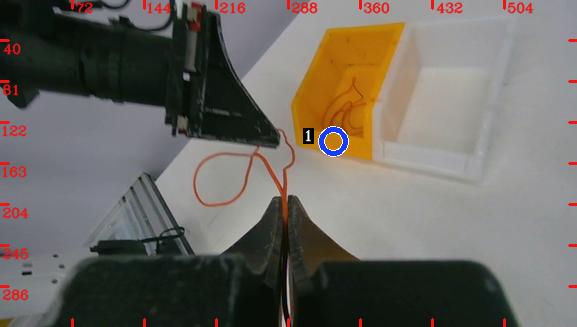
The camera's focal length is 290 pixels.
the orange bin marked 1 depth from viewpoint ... 398mm
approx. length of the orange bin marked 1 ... 183mm
